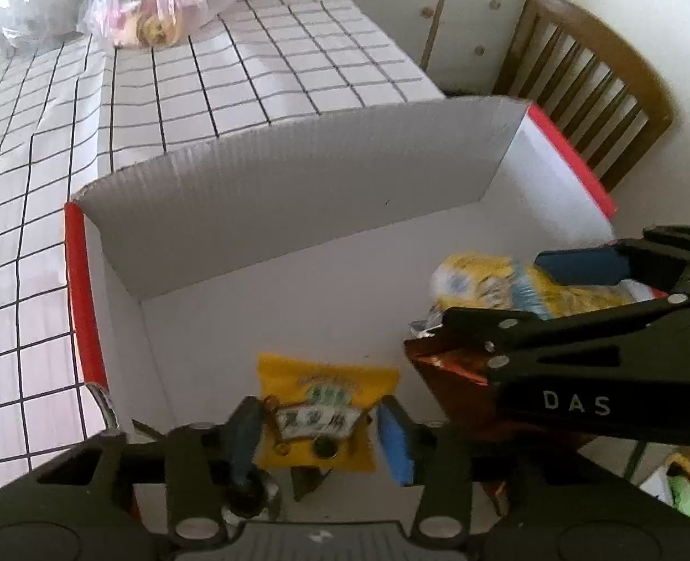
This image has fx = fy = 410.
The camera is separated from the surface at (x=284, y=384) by 14.6 centimetres.
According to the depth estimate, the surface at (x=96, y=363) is 12.9 centimetres from the camera.
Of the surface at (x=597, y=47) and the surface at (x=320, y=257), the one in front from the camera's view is the surface at (x=320, y=257).
